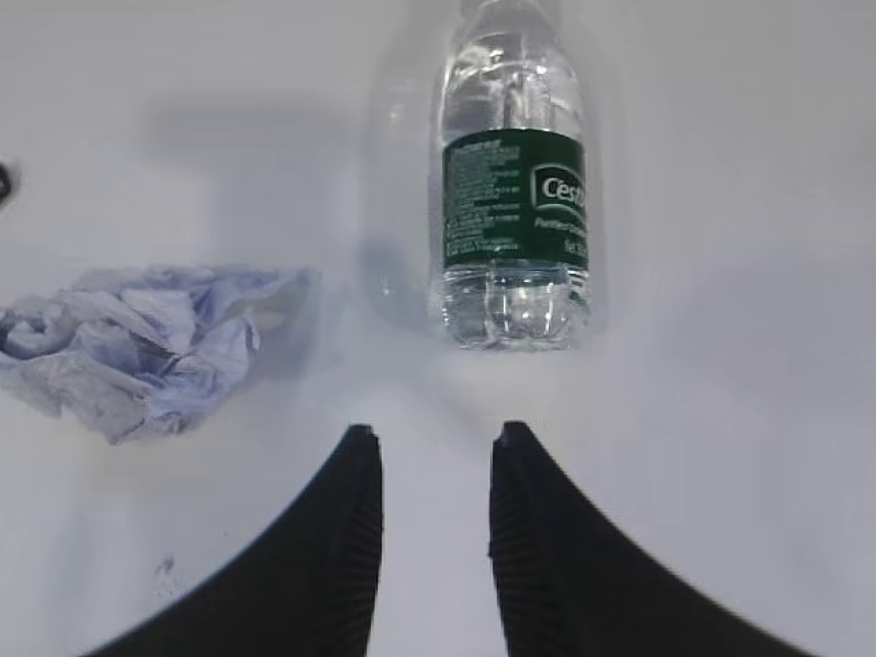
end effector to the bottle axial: 0.152 meters
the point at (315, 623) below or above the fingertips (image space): Below
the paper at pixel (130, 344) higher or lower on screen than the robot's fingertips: Higher
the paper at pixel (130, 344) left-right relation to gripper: Left
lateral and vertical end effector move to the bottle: Right: 0.036 meters and up: 0.005 meters
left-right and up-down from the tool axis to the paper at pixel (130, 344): Left: 0.114 meters and down: 0.048 meters
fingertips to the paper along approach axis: 0.131 meters
